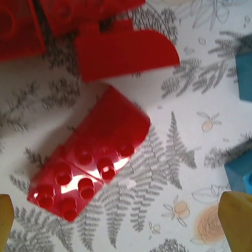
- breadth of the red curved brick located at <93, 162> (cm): 3.4
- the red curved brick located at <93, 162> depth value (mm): 121
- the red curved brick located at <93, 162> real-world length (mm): 77
